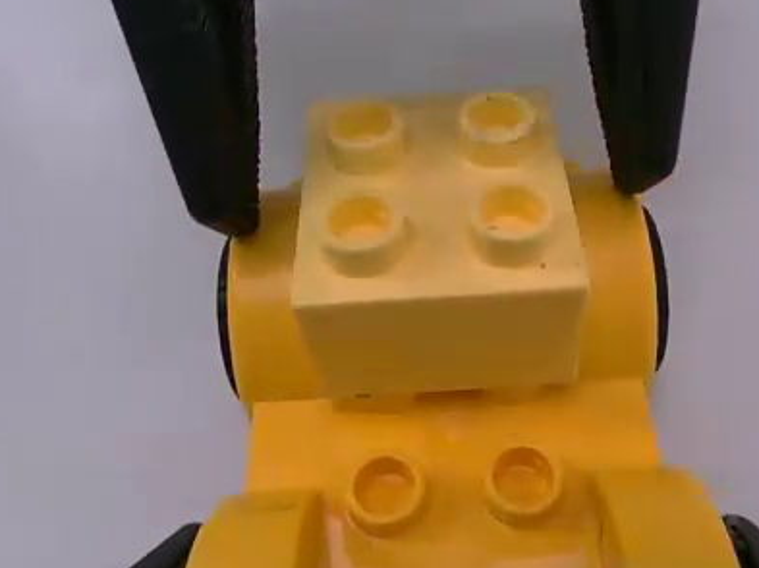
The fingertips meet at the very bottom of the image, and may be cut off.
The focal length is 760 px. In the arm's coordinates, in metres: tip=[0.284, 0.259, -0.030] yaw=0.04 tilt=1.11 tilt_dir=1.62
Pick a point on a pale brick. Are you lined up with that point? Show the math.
Pale brick: at (441, 250)
Going straight down, the gripper lands at: (463, 564)
Offset right in the picture: about -0.001 m
Offset up in the picture: about 0.025 m
Picture right, in the arm's axes = (cos(yaw), sin(yaw)) = (cos(0.04), sin(0.04)) = (0.999, 0.040)
Picture up, in the arm's axes = (-sin(yaw), cos(yaw)) = (-0.040, 0.999)
Move = offset right * picture right + offset up * picture up = -0.001 * (0.999, 0.040) + 0.025 * (-0.040, 0.999) = (-0.002, 0.025) m
Goal = tip + move = (0.284, 0.259) + (-0.002, 0.025) = (0.282, 0.284) m
Length of the move = sqrt((-0.002)^2 + 0.025^2) = 0.025 m
Lined up (within 0.02 m)? 0.025 >= 0.02, so no
